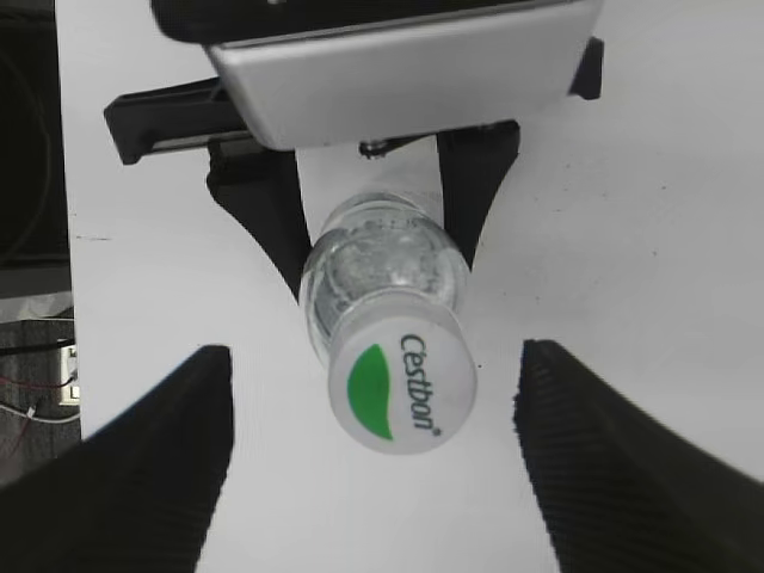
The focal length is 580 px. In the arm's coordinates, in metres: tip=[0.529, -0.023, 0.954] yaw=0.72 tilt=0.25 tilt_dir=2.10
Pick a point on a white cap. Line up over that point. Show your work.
White cap: pixel (402, 384)
Spot straight below the gripper: (379, 386)
Gap right in the picture ≈ 0.006 m
Gap up in the picture ≈ 0.000 m
Picture right, in the arm's axes = (cos(yaw), sin(yaw)) = (cos(0.72), sin(0.72)) = (0.752, 0.659)
Picture up, in the arm's axes = (-sin(yaw), cos(yaw)) = (-0.659, 0.752)
Move = gap right × picture right + gap up × picture up = 0.006 × (0.752, 0.659) + 0.000 × (-0.659, 0.752) = (0.005, 0.004) m
New position = tip + move = (0.529, -0.023) + (0.005, 0.004) = (0.534, -0.019) m
Length of the move = √(0.005² + 0.004²) = 0.006 m
Lined up before moving (within 0.02 m)? 0.006 < 0.02, so yes
